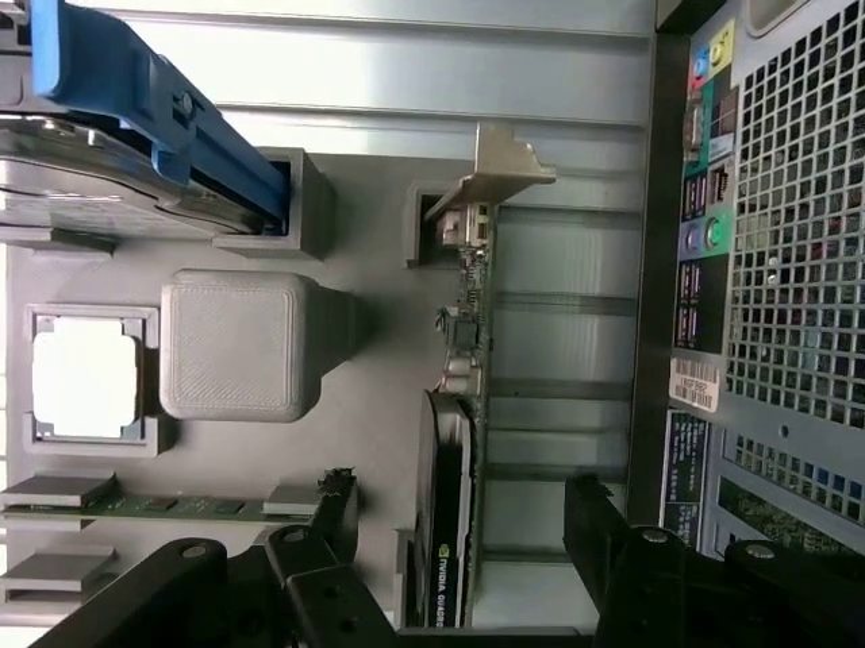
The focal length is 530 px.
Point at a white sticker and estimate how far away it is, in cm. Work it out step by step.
Pixel: (695, 381)
Opposite edges: (691, 404), (697, 361)
Size in the image = sqrt((697 - 691)**2 + (404 - 361)**2) = 43 px
True size ~ 1.8 cm
Distance from the camera = focal length * true size / size in the image = 530 * 1.8 / 43 = 22.2 cm
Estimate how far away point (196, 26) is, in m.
0.240
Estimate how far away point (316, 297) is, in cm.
11.4
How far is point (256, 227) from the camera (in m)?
0.195
